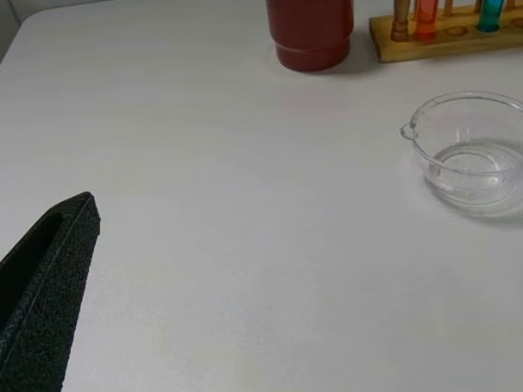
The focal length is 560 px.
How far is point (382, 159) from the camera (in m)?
0.418
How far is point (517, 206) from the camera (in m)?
0.368
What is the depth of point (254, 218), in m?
0.391
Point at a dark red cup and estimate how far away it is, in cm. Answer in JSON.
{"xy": [307, 0], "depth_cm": 46.2}
